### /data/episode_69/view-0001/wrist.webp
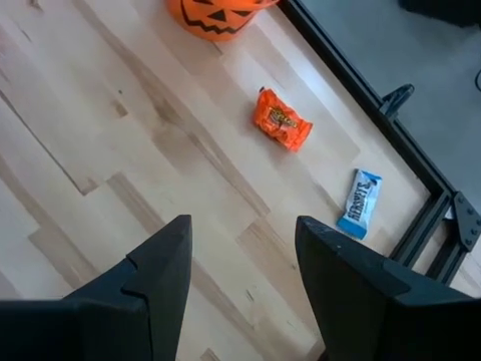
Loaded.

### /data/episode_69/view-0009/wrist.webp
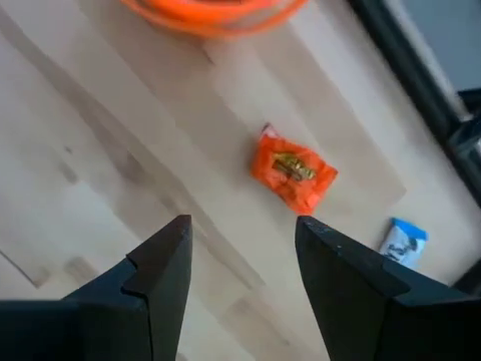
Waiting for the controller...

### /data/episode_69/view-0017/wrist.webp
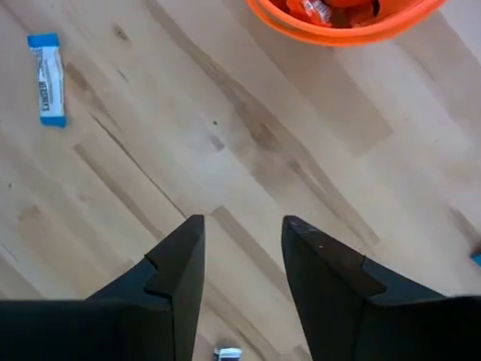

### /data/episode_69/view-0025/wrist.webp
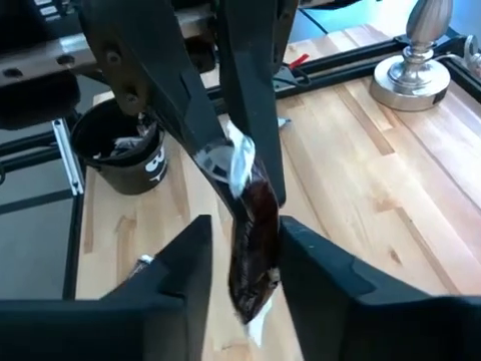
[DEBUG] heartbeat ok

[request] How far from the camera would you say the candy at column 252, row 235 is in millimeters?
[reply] I'd estimate 95 millimetres.
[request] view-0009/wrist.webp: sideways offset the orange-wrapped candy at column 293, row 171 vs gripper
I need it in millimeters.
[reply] Close to 50 millimetres to the right.
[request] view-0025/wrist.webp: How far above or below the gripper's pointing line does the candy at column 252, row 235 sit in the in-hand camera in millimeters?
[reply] 7 millimetres up in the tool frame.
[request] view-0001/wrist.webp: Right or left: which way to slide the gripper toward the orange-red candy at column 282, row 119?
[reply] Pretty sure it's right.
